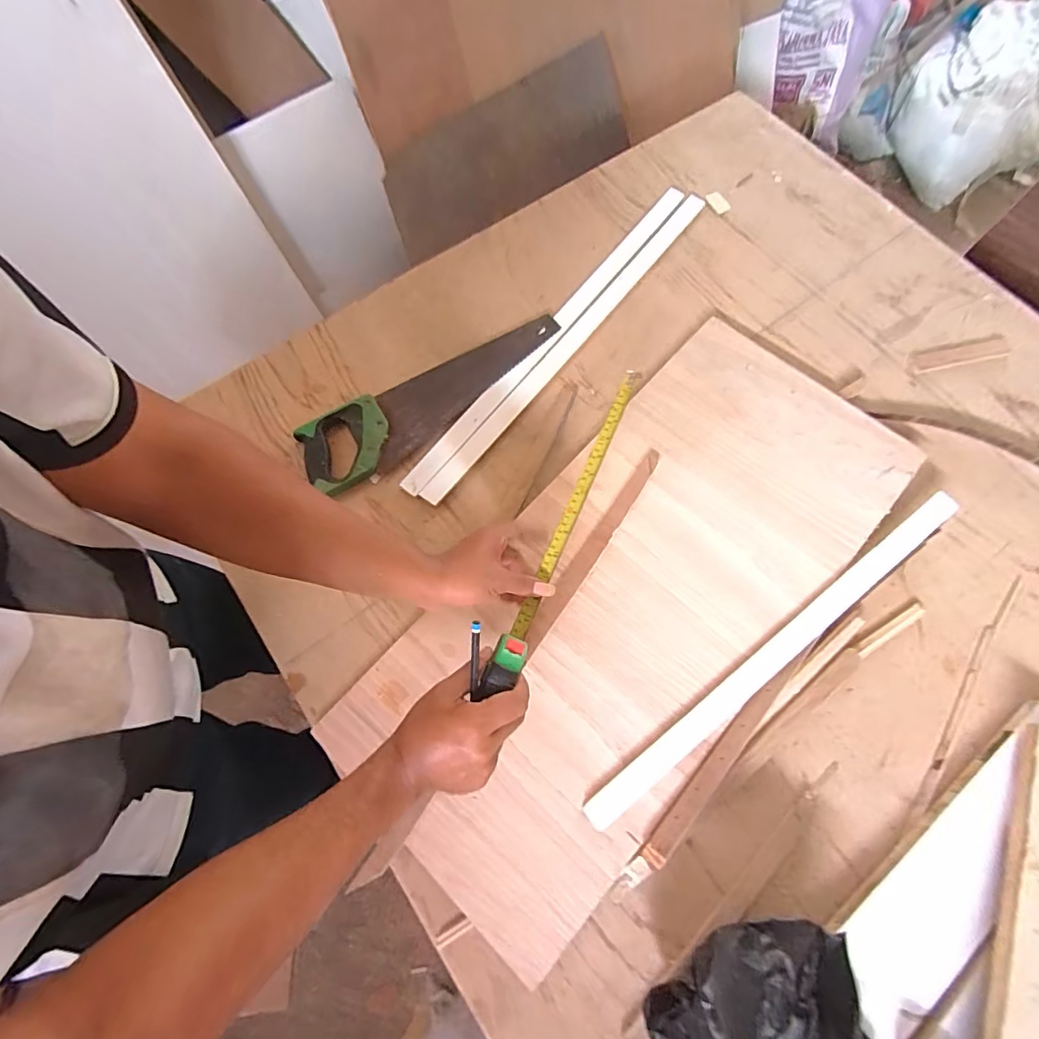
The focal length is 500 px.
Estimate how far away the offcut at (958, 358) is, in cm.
76.4
